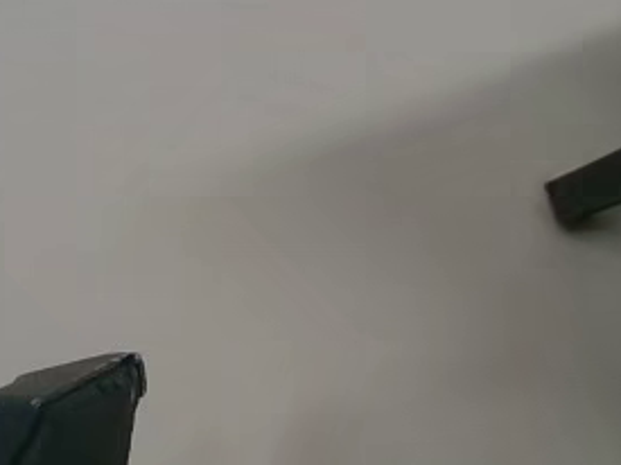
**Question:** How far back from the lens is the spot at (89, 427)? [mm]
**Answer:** The depth is 84 mm.

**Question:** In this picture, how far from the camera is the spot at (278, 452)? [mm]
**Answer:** Its depth is about 143 mm.

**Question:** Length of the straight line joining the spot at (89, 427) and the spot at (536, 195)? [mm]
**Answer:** I get 137 mm.

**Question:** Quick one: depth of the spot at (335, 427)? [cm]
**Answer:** That's 15 cm.

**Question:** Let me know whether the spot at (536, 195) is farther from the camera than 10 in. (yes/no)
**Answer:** no

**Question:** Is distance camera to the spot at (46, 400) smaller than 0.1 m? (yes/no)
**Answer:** yes

